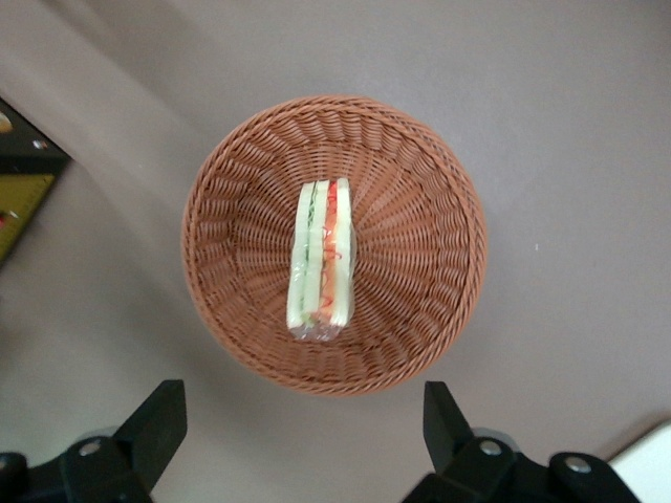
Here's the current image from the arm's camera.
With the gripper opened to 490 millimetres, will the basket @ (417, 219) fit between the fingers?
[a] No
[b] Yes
[b]

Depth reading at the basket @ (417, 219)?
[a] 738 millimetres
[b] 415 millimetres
[b]

